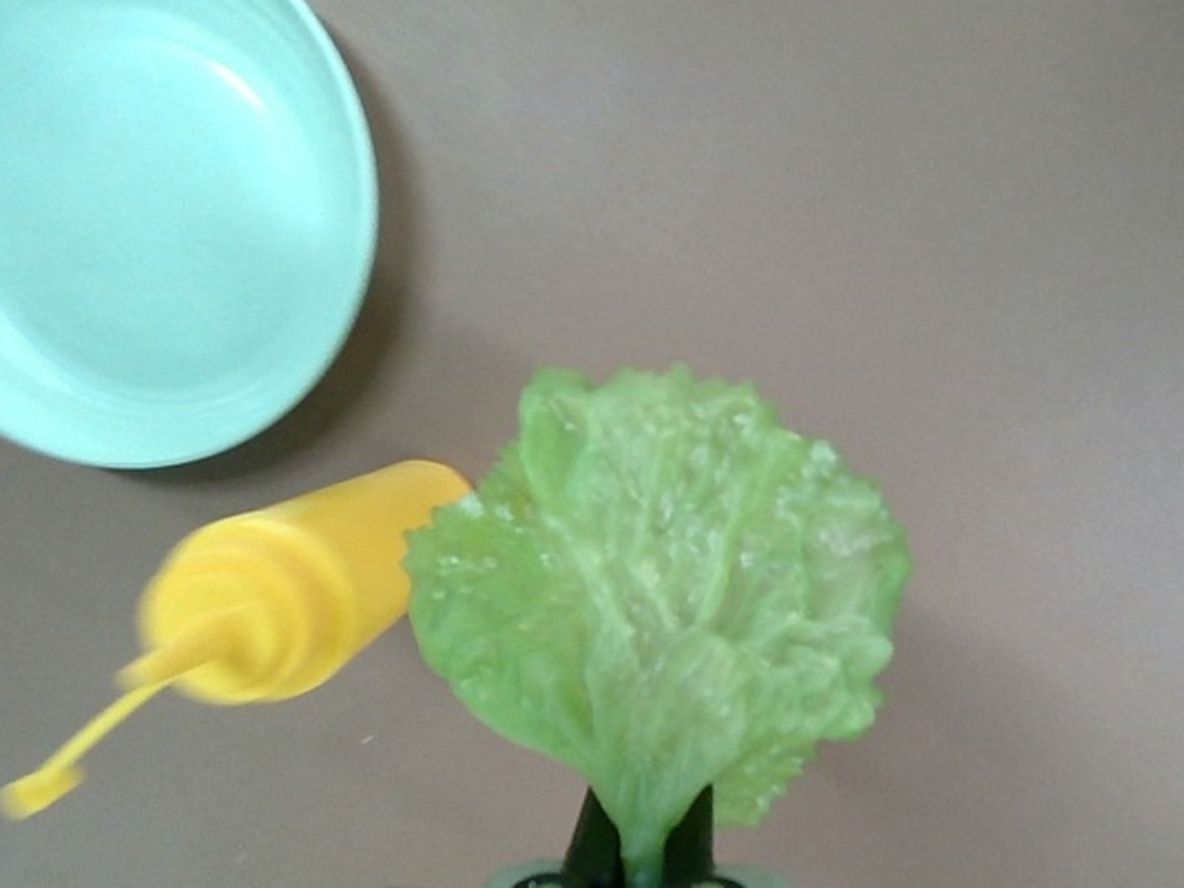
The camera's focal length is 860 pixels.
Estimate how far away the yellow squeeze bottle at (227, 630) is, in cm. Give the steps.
True size: about 4.2 cm
Opposite edges: (187, 539), (259, 701)
Apparent size = sqrt((259 - 187)^2 + (701 - 539)^2) = 177 px
Depth = focal length * true size / apparent size = 860 * 4.2 / 177 = 20.4 cm
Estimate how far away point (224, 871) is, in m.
0.375
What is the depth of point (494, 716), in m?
0.153
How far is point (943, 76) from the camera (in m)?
0.310
